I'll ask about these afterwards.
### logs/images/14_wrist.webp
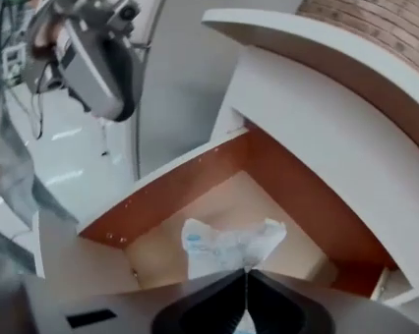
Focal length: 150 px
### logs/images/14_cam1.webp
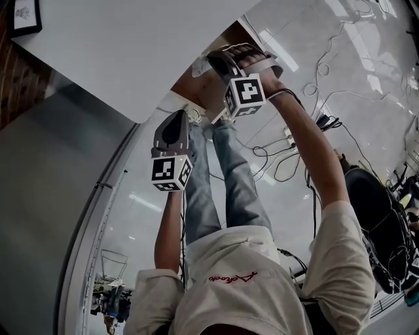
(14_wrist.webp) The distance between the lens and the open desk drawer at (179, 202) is 25 cm.
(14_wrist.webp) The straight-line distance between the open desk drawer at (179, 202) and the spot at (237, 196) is 10 cm.
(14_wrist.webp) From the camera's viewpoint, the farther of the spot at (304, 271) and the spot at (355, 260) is the spot at (304, 271).
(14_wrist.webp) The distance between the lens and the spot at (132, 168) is 60 cm.
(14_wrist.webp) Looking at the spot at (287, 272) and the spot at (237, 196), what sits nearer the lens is the spot at (287, 272).
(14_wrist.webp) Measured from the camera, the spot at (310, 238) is 19 cm away.
